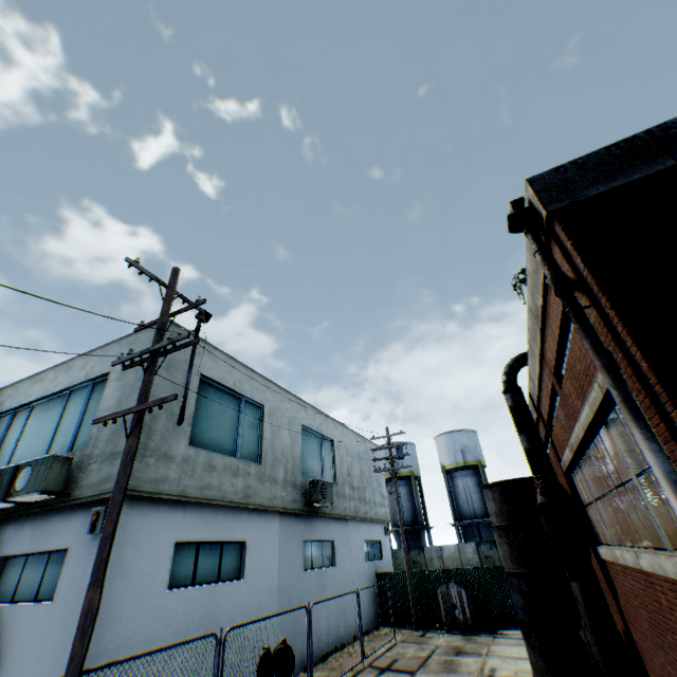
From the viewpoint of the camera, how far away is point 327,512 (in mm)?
16000

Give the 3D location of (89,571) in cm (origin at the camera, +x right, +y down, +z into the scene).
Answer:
(-556, 521, 756)

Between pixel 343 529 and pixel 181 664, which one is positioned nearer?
pixel 181 664

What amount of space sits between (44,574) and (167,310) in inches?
284

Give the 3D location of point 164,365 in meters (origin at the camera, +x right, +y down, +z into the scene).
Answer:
(-5.16, 0.80, 10.05)

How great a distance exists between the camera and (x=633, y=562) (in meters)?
5.04

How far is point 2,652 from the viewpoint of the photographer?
7.60 metres

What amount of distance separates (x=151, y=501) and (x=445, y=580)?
15973 mm

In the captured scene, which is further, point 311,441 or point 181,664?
point 311,441

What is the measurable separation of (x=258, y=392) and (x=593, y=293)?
12234 mm

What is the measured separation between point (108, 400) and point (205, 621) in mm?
6672

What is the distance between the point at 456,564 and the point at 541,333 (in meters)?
23.0

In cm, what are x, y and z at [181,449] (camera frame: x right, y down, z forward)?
(-452, 318, 973)

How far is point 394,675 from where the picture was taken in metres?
10.8

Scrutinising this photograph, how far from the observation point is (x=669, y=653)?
4.85 m

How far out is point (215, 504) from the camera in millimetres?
10359

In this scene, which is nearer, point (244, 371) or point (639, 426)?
point (639, 426)

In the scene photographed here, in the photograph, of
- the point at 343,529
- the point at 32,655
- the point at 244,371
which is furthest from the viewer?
the point at 343,529

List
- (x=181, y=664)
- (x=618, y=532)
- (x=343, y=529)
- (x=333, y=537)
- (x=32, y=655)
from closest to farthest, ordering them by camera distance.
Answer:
1. (x=618, y=532)
2. (x=32, y=655)
3. (x=181, y=664)
4. (x=333, y=537)
5. (x=343, y=529)

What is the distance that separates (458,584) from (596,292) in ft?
63.0

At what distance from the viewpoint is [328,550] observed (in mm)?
15727

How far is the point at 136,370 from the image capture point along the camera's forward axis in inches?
398

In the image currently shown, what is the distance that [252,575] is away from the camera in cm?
1095
